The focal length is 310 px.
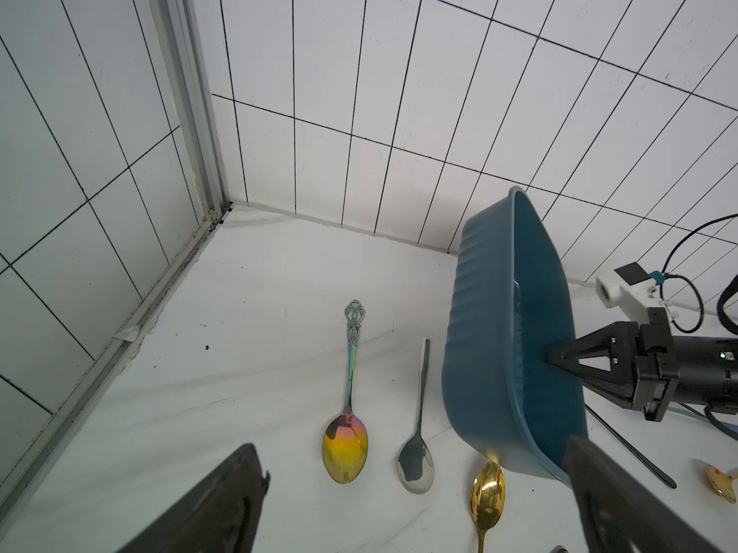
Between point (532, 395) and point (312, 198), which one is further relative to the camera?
point (312, 198)

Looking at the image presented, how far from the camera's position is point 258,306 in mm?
394

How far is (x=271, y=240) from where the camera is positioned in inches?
18.30

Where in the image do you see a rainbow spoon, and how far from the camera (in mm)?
(345, 444), 282 mm

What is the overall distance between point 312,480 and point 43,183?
33.1 cm

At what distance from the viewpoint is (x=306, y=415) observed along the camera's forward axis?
322mm

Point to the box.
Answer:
[491,334]

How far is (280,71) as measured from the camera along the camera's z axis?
1.283ft

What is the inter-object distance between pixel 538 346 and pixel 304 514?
0.259 metres

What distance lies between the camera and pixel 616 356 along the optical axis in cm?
23.0

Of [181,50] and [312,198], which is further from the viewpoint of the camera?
[312,198]

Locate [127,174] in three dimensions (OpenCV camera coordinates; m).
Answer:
(-0.260, -0.104, 0.377)

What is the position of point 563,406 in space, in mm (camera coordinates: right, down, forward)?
(174, 109, 258)

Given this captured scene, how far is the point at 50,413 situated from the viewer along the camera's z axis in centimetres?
31.8

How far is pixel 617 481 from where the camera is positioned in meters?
0.065

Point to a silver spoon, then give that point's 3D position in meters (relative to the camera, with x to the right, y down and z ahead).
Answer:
(415, 461), at (0.048, 0.173, 0.306)

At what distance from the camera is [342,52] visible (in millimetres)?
364

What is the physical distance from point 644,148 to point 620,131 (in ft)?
0.156

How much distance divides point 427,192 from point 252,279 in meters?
0.269

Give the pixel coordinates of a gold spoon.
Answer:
[489, 488]
